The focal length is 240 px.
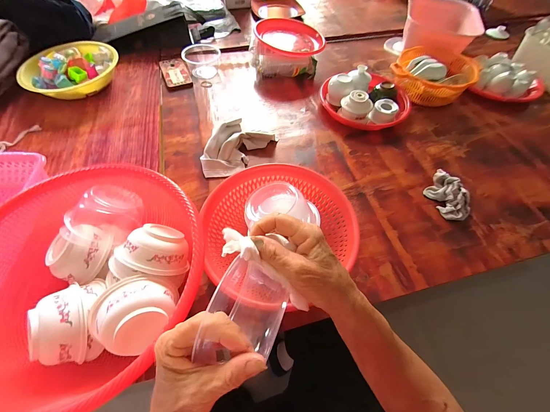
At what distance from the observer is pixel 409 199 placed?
1.804 ft

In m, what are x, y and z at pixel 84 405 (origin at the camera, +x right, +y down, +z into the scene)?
(-0.198, 0.207, 0.252)

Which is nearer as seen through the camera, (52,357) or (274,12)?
(52,357)

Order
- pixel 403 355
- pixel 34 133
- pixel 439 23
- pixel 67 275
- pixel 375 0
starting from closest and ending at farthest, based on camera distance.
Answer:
pixel 403 355
pixel 67 275
pixel 34 133
pixel 439 23
pixel 375 0

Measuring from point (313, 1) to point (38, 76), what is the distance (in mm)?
1089

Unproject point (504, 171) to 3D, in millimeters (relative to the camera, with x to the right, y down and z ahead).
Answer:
(565, -85, 598)

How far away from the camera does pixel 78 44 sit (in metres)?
0.740

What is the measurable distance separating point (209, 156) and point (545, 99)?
3.393 feet

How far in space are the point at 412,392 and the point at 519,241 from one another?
465 mm

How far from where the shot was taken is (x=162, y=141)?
62.0cm

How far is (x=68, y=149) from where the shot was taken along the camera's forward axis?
1.975 feet

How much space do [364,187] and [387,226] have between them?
10.4 centimetres

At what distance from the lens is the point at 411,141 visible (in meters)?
0.643

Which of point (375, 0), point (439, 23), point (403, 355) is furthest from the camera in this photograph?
point (375, 0)

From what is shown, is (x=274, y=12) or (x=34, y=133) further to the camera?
(x=274, y=12)

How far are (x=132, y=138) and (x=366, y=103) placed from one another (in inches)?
24.23

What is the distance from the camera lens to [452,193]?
51.5 centimetres

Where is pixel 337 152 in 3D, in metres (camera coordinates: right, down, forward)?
(0.153, -0.133, 0.600)

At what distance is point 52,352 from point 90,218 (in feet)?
0.632

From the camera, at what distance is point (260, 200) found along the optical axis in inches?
14.10

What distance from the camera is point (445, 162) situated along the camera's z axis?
23.07 inches

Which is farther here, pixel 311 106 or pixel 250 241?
pixel 311 106

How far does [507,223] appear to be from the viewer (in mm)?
530
